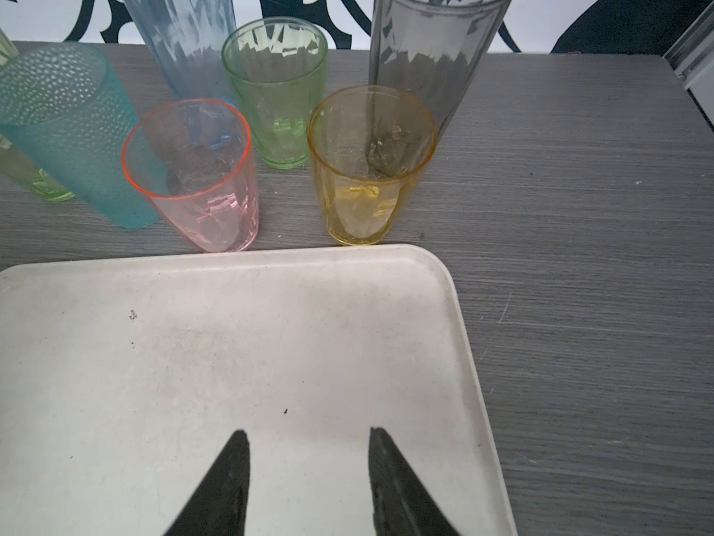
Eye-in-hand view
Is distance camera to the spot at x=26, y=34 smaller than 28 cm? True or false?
False

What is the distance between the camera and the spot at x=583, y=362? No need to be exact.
24 cm

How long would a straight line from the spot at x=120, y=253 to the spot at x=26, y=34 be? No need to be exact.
43 cm

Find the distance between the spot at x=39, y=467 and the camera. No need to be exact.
17 cm

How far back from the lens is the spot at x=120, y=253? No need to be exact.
25 cm

